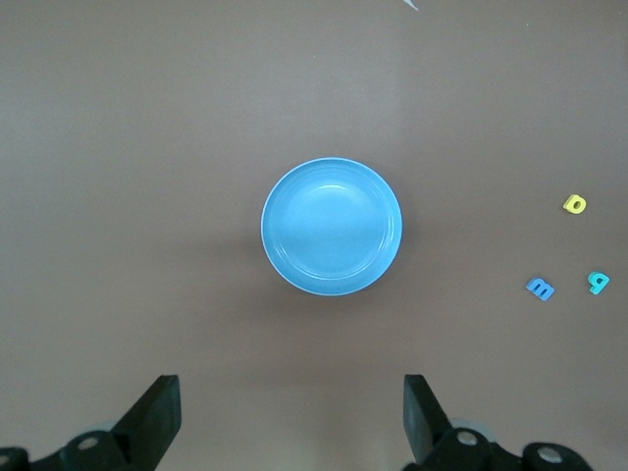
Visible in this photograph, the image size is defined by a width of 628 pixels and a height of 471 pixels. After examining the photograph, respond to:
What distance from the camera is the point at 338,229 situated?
550 millimetres

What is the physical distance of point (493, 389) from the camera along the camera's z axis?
609 mm

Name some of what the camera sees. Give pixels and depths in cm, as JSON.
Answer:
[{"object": "blue plate", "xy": [331, 226], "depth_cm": 55.0}]

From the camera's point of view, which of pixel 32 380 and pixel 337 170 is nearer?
pixel 337 170

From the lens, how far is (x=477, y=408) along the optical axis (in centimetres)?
61.7

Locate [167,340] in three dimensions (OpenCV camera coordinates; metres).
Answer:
(-0.233, 0.156, 0.590)

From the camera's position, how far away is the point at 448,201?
0.547 meters

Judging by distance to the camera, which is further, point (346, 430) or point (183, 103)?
point (346, 430)

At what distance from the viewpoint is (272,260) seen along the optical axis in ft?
1.772

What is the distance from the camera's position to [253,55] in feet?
1.657

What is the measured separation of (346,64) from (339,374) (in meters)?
0.459

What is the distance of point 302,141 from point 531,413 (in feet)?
1.869

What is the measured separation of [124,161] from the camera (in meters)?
0.533

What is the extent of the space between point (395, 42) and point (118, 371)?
640 mm

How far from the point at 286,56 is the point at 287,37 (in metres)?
0.023

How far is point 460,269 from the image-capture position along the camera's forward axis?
0.568 meters

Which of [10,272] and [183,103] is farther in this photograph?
[10,272]

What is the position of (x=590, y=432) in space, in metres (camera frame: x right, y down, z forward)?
(0.454, 0.320, 0.627)
